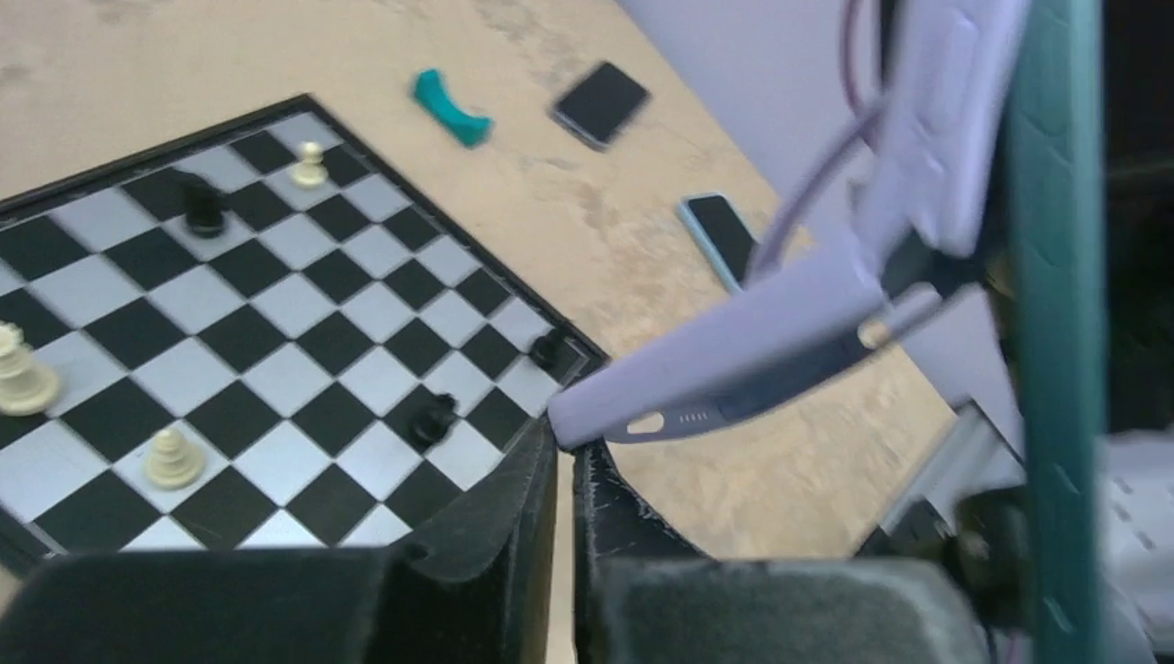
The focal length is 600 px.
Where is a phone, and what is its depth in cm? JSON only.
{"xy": [601, 103], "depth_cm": 65.7}
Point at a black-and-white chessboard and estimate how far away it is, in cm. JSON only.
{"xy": [270, 338], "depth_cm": 35.0}
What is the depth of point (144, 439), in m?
0.30
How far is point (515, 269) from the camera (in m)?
0.49
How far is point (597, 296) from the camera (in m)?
0.52
